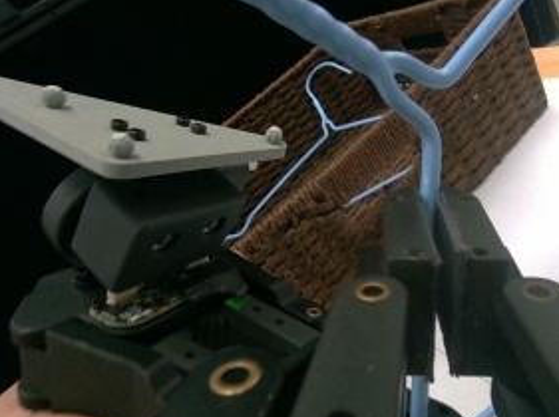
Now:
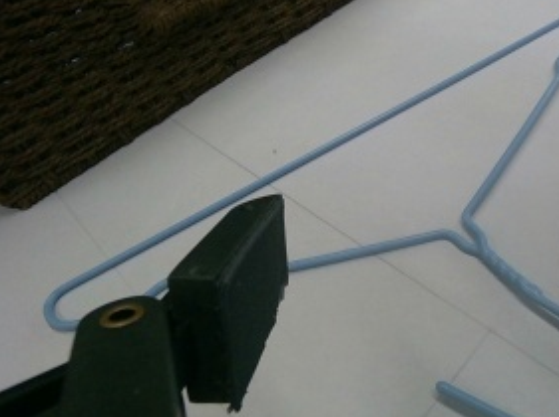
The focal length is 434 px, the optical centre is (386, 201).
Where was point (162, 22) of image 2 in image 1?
[362, 226]
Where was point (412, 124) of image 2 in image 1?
out of view
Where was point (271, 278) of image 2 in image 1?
on the gripper
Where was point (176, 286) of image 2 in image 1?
on the gripper
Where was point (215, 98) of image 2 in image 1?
hidden
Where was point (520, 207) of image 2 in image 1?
out of view
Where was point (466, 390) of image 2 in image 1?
out of view
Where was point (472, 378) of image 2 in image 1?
out of view
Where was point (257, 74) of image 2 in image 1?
hidden
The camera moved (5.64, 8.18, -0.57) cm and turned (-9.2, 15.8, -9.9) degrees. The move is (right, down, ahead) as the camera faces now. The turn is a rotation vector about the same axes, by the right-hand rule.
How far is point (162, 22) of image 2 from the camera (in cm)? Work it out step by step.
Same point in image 1: (362, 226)
Lens distortion: small
With the camera's turn undone = (362, 226) rotated by (9.2, -15.8, 9.9) degrees = (239, 140)
Parallax in y = 140 - 22 = 118 px
Pixels from centre = 140 - 201 = -61 px
Depth = (focal length * move down - pixels from centre * move ahead) / parallax = (434 * 8.18 - (-61) * (-0.57)) / 118 = (3550.12 - 34.77) / 118 = 3515.35 / 118 = 29.8 cm
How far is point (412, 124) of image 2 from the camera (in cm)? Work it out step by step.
Same point in image 1: out of view, so can't triangulate
Estimated depth: about 27.0 cm
